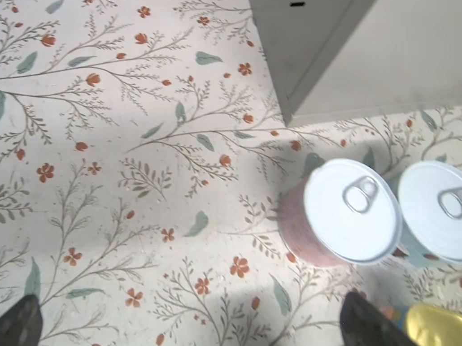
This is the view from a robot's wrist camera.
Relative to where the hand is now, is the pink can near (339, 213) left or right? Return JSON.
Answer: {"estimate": "right"}
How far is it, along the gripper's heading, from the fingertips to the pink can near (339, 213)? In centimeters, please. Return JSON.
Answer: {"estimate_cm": 11.9}
